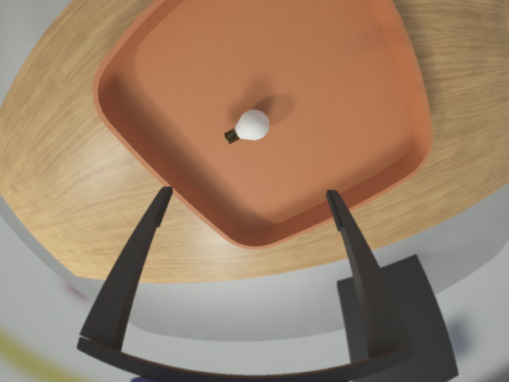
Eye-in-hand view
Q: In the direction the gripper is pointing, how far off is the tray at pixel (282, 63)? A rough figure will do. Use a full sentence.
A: The approach depth from the fingertips to the tray at pixel (282, 63) is about 12cm.
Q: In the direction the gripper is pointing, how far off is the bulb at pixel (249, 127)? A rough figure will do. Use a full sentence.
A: The approach depth from the fingertips to the bulb at pixel (249, 127) is about 9cm.
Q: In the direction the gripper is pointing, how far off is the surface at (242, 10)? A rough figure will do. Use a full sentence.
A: The approach depth from the fingertips to the surface at (242, 10) is about 12cm.
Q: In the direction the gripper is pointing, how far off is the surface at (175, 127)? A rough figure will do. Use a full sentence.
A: The approach depth from the fingertips to the surface at (175, 127) is about 12cm.
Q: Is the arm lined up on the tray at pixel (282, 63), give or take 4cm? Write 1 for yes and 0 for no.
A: 0
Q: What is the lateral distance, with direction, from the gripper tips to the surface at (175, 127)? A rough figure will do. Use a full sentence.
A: To line the gripper up with the surface at (175, 127), it needs to move 9cm to the left.
